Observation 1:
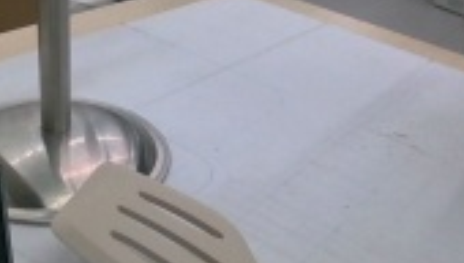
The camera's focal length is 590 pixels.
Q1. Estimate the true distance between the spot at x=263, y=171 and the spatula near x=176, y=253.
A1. 13.9 centimetres

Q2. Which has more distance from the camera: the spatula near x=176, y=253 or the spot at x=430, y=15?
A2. the spot at x=430, y=15

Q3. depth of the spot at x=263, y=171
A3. 40.3 centimetres

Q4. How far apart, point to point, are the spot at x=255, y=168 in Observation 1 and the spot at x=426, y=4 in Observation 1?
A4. 300.8 centimetres

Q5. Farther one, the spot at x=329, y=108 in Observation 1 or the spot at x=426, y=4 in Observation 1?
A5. the spot at x=426, y=4 in Observation 1

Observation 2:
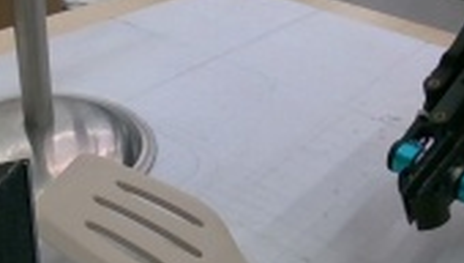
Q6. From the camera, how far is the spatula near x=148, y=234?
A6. 27.4 centimetres

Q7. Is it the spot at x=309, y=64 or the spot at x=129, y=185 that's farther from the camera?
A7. the spot at x=309, y=64

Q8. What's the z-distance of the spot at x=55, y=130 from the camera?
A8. 38.7 centimetres

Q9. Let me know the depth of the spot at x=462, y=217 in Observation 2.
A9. 36.3 centimetres

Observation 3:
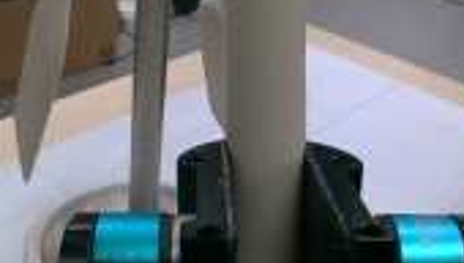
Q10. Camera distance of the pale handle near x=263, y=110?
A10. 8.7 centimetres

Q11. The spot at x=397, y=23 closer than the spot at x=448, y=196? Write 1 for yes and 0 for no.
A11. 0

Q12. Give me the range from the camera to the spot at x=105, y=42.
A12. 206.4 centimetres

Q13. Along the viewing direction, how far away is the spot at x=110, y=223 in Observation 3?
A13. 8.0 centimetres

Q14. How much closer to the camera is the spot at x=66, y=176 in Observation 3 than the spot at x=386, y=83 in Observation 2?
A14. 7.6 centimetres

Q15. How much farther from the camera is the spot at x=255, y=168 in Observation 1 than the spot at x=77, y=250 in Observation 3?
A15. 32.7 centimetres

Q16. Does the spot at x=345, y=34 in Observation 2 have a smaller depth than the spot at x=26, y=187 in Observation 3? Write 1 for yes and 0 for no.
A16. 0

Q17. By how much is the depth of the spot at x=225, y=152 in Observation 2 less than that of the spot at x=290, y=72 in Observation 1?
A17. 15.2 centimetres

